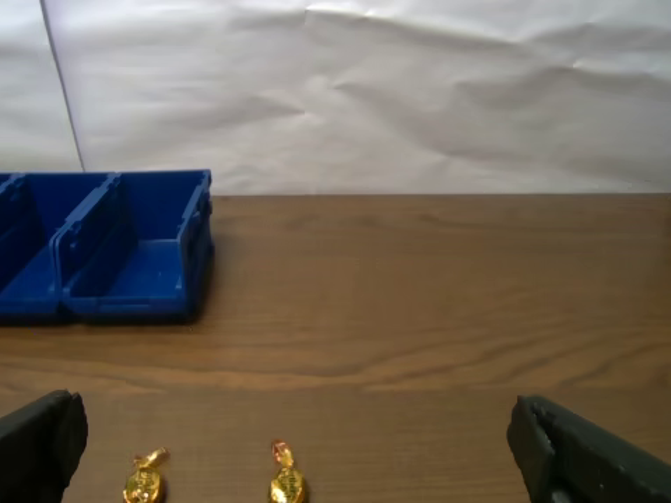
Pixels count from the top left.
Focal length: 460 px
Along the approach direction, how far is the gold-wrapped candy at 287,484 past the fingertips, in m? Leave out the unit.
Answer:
0.085
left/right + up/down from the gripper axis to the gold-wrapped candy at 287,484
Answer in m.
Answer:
left by 0.010; down by 0.152
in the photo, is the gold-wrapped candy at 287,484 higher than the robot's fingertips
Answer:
no
